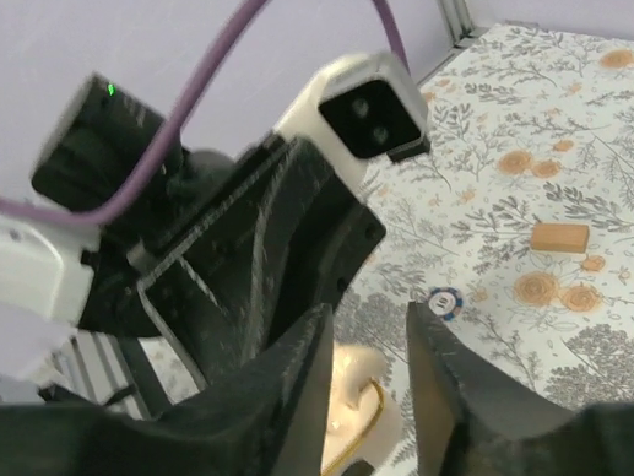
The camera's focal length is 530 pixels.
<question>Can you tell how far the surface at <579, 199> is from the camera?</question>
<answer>51.0 cm.</answer>
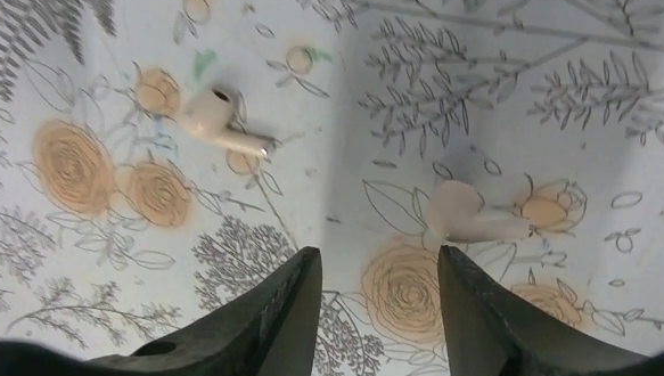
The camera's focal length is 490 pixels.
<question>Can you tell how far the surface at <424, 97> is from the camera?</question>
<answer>14.8 cm.</answer>
